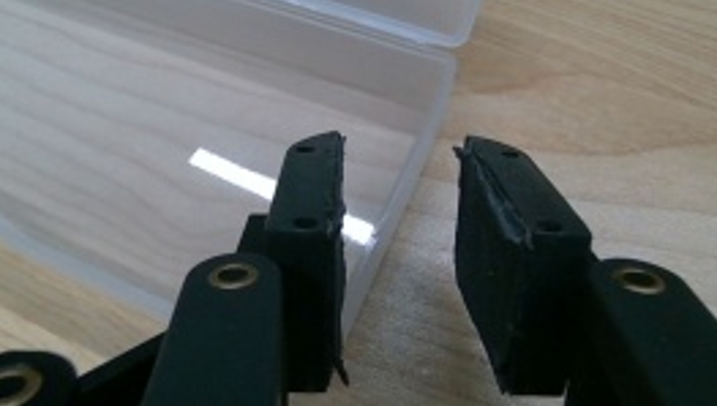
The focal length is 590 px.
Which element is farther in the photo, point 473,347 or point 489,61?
point 489,61

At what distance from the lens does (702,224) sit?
0.410 feet

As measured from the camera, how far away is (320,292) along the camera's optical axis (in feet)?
0.253

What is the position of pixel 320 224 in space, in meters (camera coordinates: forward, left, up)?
(0.075, 0.005, -0.003)

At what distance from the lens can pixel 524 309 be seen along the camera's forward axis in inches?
2.99

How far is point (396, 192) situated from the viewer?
0.130 m

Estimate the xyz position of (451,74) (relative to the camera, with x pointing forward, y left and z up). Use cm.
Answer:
(14.5, -2.3, 3.2)

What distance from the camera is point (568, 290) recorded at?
75 mm

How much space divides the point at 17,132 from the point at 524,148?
4.73 inches

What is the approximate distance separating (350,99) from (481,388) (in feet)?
0.233

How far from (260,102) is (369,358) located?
2.61 inches

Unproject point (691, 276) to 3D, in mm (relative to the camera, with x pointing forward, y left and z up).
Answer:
(120, -66, -15)

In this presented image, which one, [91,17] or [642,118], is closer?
[642,118]

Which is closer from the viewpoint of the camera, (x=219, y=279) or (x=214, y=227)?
(x=219, y=279)

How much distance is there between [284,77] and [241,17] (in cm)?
2.2

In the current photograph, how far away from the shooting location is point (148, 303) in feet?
0.393

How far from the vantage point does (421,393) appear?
110mm

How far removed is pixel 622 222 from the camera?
125 millimetres

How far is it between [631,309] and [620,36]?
0.349 ft

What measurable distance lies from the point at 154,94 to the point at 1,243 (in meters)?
0.048

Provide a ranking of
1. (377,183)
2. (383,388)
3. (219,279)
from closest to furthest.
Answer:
1. (219,279)
2. (383,388)
3. (377,183)

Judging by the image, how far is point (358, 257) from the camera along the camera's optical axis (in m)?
0.123

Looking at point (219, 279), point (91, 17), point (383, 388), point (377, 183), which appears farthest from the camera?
point (91, 17)
